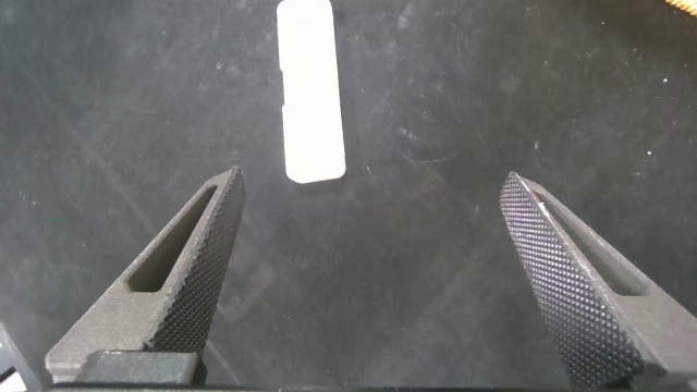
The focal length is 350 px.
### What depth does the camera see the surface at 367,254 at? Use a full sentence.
The surface at 367,254 is at a depth of 215 mm.

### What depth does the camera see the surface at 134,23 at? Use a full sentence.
The surface at 134,23 is at a depth of 286 mm.

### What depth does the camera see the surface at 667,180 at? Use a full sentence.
The surface at 667,180 is at a depth of 183 mm.

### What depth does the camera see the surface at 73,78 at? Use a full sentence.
The surface at 73,78 is at a depth of 295 mm.

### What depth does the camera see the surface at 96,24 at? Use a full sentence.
The surface at 96,24 is at a depth of 297 mm.

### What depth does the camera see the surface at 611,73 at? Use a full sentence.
The surface at 611,73 is at a depth of 196 mm.

